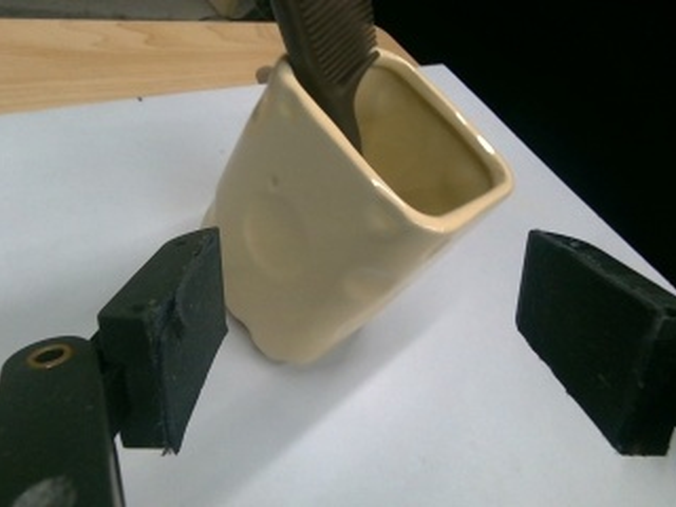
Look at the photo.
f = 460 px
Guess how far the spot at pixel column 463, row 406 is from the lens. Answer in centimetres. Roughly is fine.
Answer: Around 25 cm.
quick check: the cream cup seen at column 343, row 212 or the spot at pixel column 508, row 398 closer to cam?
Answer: The cream cup seen at column 343, row 212.
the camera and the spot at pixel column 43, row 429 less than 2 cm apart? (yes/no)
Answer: No.
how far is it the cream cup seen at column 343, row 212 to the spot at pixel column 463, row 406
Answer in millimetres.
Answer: Around 159 mm.
